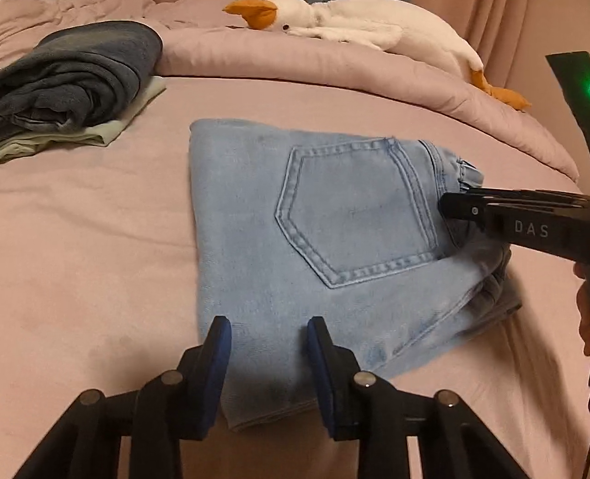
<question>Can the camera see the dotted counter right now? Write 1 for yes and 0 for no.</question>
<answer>0</answer>
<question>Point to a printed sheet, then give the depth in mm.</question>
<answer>This image doesn't seem to have a printed sheet in it.</answer>
<question>In this picture, how far from the camera is pixel 483,262? I need it in mm.</question>
<answer>156 millimetres</answer>
<question>Work out how far the pink bed sheet located at 67,254 is from the camera's viewpoint. I need it in mm.</question>
<answer>139 millimetres</answer>
<question>Compute the norm of the vector from the pale green garment located at 90,135 to pixel 431,168. I need it in mm.</question>
<answer>318 millimetres</answer>
<question>If you measured from the camera, would the light blue jeans located at 319,241 or pixel 112,56 be closer?</question>
<answer>The light blue jeans located at 319,241</answer>
